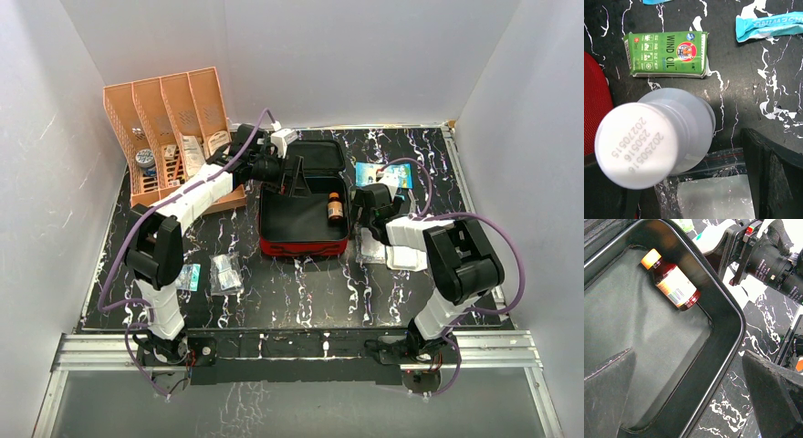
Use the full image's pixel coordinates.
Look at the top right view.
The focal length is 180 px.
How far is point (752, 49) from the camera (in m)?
0.152
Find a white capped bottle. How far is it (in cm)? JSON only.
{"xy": [648, 141], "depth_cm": 5.7}
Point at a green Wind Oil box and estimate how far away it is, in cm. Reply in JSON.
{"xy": [667, 53], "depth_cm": 13.5}
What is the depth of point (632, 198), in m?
0.104
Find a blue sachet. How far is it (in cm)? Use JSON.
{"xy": [780, 24], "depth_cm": 14.1}
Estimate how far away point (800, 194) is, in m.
0.060
